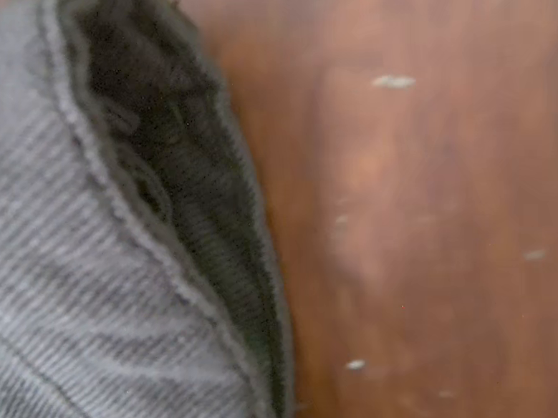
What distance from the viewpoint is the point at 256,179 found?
0.08 metres

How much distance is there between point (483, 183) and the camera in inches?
2.66

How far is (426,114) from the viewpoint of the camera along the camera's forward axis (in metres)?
0.07

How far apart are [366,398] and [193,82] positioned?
5.6 centimetres

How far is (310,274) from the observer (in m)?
0.08

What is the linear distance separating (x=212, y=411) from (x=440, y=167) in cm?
5.3

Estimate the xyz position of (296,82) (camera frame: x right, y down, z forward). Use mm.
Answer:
(2, -18, 76)

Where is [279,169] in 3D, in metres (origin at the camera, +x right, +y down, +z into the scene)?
(0.000, -0.006, 0.079)

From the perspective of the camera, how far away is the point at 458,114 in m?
0.07

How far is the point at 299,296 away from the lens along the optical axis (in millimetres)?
81

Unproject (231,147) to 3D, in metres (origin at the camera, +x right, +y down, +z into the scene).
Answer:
(-0.008, -0.009, 0.081)

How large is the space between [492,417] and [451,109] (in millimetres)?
41

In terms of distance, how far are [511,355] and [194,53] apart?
6.3cm

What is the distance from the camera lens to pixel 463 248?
0.07 m

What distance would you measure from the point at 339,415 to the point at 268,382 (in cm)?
1.3

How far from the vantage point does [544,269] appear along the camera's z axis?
0.217 feet

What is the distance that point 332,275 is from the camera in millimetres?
78
